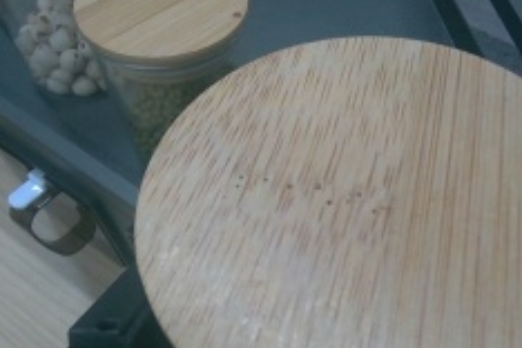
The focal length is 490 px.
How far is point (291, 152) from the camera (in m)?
0.068
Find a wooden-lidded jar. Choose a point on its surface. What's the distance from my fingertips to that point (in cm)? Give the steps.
Where the fingertips would meet: at (353, 274), depth: about 11.2 cm
Wooden-lidded jar: at (161, 16), depth: about 18.1 cm
Forward = object depth - fingertip depth = 18.1 - 11.2 = 6.9 cm
Right of the fingertips: about -6.6 cm
Down from the fingertips: about -9.2 cm
Distance = sqrt(forward^2 + right^2 + down^2) = sqrt(6.9^2 + (-6.6)^2 + (-9.2)^2) = 13.3 cm
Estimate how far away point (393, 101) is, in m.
0.072
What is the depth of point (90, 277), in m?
0.342
